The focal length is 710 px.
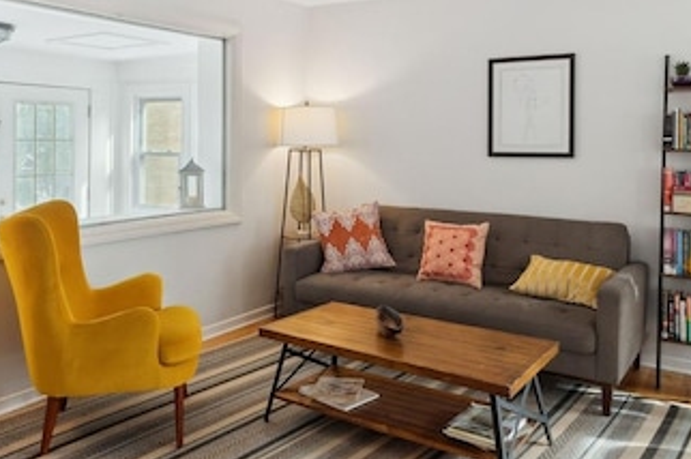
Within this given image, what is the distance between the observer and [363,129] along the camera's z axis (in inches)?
205

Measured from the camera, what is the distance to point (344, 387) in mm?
3312

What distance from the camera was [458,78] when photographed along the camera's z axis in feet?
15.7

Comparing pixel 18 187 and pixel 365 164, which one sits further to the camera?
pixel 365 164

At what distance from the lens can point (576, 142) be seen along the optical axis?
174 inches

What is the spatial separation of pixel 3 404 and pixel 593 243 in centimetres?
327

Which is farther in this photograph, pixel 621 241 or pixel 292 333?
pixel 621 241

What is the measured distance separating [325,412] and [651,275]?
2.19 metres

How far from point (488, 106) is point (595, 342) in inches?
71.2

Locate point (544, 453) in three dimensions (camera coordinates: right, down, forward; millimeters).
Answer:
(843, 945, 3125)

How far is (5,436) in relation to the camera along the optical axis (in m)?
3.21

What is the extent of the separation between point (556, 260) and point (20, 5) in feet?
10.6

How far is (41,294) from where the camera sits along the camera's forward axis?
2875 mm

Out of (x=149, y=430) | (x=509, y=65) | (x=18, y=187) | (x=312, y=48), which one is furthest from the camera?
(x=312, y=48)

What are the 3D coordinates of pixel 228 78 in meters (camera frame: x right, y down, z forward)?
(-0.79, -1.02, 4.71)

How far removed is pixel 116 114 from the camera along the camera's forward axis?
181 inches

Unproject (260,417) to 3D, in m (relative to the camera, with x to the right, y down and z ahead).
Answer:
(-0.40, 0.88, 3.43)

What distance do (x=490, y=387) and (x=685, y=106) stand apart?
233cm

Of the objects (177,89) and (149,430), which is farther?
(177,89)

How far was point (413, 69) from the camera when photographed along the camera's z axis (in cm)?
496

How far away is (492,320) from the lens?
3795mm

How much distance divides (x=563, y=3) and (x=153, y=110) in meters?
2.73

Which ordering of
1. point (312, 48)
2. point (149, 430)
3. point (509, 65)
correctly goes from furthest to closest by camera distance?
point (312, 48)
point (509, 65)
point (149, 430)
